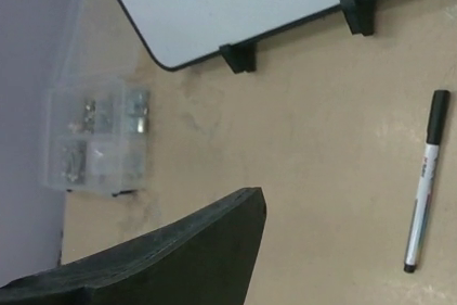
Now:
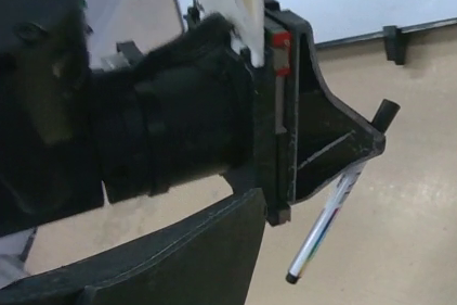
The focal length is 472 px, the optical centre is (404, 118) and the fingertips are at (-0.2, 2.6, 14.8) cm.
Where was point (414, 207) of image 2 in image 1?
[410, 191]
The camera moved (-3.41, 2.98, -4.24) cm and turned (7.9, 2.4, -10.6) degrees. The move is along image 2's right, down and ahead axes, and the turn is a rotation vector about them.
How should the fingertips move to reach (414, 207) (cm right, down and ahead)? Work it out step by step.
Same point in image 1: (410, 191)
Lens distortion: small
With the camera's turn undone = (410, 191) rotated by (-7.9, -2.4, 10.6) degrees = (370, 257)
Parallax in y = 257 - 207 = 50 px
Pixels from centre = 257 - 118 = 139 px
Depth = (focal length * move down - pixels from centre * move ahead) / parallax = (472 * 2.98 - 139 * (-4.24)) / 50 = (1406.56 - (-589.36)) / 50 = 1995.92 / 50 = 39.9 cm
Right of the camera = (x - centre x) * depth / focal length = (414 - 404) * 39.9 / 472 = 0.8 cm
Down from the camera = (y - centre y) * depth / focal length = (207 - 118) * 39.9 / 472 = 7.5 cm
Offset = (right, down, depth) - fingertips = (0.8, 7.5, 39.9) - (-0.2, 2.6, 14.8) = (1.0, 4.9, 25.1) cm
Between the fingers? no
